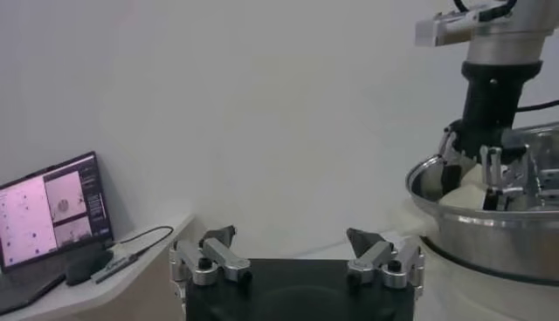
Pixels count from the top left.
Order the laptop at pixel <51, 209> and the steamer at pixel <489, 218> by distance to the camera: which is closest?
the steamer
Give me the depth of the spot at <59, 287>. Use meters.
around 0.546 m
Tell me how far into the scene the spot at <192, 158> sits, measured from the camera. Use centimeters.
around 76.0 cm
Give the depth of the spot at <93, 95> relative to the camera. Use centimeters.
around 75.8 cm
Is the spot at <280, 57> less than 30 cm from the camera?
nope
